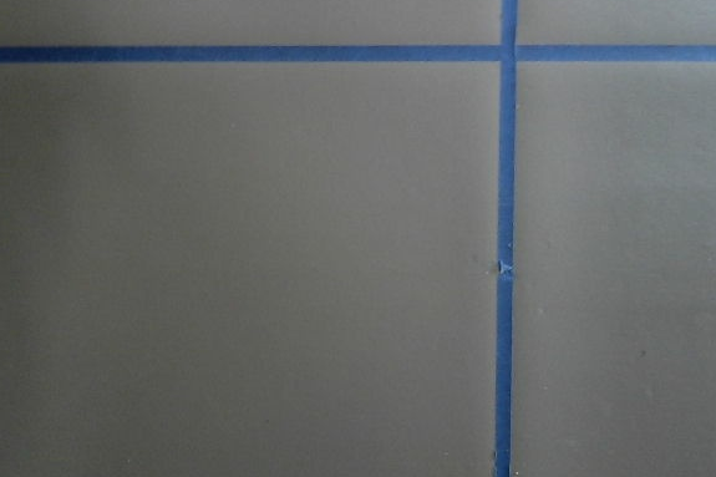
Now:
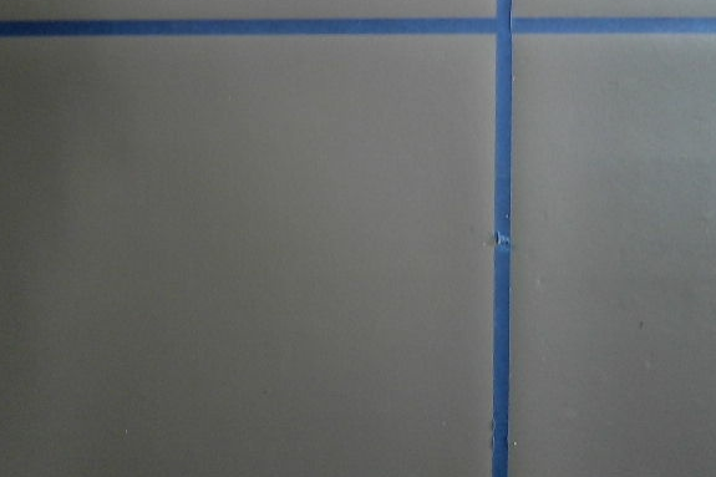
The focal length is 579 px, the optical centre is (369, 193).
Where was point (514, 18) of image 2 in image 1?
[519, 45]
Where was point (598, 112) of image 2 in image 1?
[601, 141]
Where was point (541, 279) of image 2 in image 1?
[543, 307]
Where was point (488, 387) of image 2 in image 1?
[490, 415]
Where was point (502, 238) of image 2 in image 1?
[505, 267]
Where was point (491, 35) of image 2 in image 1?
[495, 62]
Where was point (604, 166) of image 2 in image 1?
[607, 194]
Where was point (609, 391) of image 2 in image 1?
[611, 419]
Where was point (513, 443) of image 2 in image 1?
[515, 471]
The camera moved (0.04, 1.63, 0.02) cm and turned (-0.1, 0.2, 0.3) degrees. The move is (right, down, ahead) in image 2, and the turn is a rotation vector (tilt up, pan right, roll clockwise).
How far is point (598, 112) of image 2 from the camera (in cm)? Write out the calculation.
In image 1: (601, 141)
Lens distortion: small
Corrected for the turn = (601, 141) rotated by (0.1, -0.2, -0.3) degrees = (598, 139)
Shift in y = 139 - 112 = 27 px
Pixels from centre = 139 - 193 = -54 px
Depth = (focal length * move down - pixels from centre * move ahead) / shift = (579 * 1.63 - (-54) * 0.02) / 27 = (943.77 - (-1.08)) / 27 = 944.85 / 27 = 35.0 cm
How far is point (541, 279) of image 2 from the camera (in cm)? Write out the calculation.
In image 1: (543, 307)
Lens distortion: small
Corrected for the turn = (543, 307) rotated by (0.1, -0.2, -0.3) degrees = (541, 305)
Shift in y = 305 - 279 = 26 px
Pixels from centre = 305 - 193 = 112 px
Depth = (focal length * move down - pixels from centre * move ahead) / shift = (579 * 1.63 - 112 * 0.02) / 26 = (943.77 - 2.24) / 26 = 941.53 / 26 = 36.2 cm
